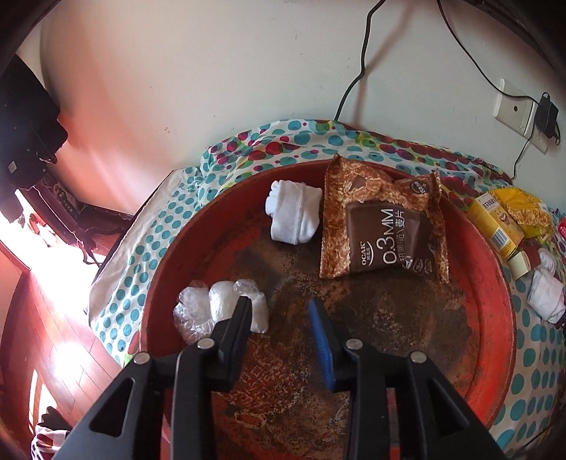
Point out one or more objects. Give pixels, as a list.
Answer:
- tray (495, 283)

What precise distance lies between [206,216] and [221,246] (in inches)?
1.39

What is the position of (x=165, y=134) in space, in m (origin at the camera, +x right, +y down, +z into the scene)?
(-0.321, -0.310, 0.497)

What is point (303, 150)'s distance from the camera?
31.1 cm

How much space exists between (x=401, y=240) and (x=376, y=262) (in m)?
0.029

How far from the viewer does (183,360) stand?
0.062 m

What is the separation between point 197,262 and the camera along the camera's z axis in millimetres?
199

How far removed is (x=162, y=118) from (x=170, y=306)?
53.4 cm

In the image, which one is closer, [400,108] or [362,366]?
[362,366]

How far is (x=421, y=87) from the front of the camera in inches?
8.93

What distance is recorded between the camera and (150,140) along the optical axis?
0.529 m

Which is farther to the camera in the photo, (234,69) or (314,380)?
(234,69)

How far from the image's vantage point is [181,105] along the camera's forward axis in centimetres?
40.5

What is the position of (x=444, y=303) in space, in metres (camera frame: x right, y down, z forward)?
(0.156, 0.056, 0.156)

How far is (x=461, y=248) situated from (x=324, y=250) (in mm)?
159

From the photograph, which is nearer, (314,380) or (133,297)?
(314,380)

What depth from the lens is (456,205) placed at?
21.9cm

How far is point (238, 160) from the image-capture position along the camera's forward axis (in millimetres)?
317
